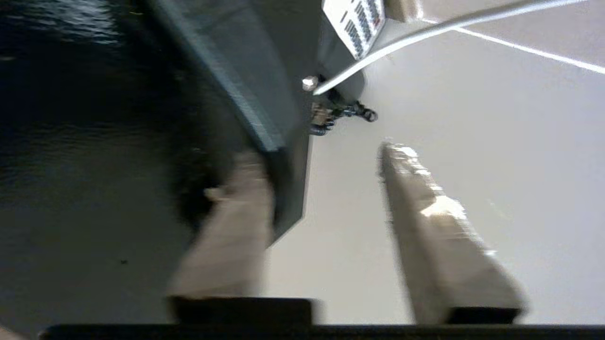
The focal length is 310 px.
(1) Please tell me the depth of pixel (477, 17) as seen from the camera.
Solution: 0.345 metres
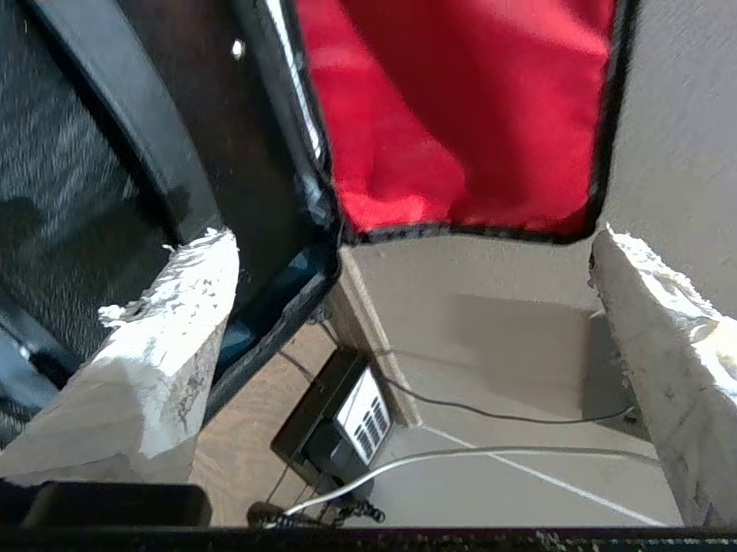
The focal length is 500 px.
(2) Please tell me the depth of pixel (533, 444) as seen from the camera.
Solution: 0.645 metres
